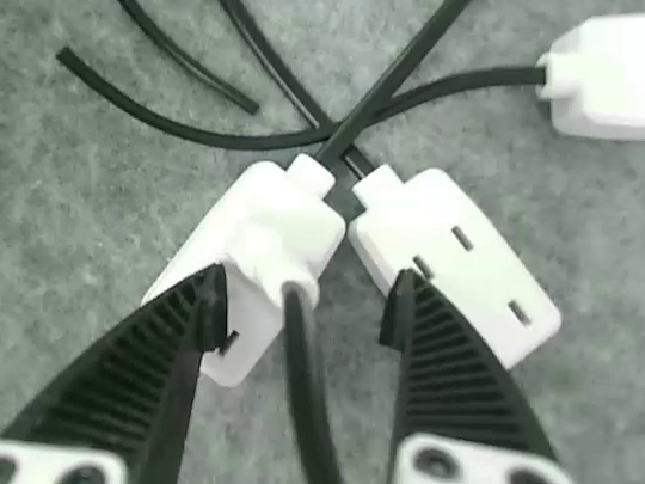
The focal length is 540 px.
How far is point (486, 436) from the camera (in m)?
0.080
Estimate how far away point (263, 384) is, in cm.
14.4
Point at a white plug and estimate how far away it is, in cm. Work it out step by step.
Location: (421, 224)
Edges: (370, 175), (519, 360)
Size in pixels = √((519 - 370)² + (360 - 175)²) = 238 px
True size ≈ 5.7 cm
Distance from the camera = focal length · true size / size in pixels = 540 · 5.7 / 238 = 12.9 cm
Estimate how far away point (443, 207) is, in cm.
13.1
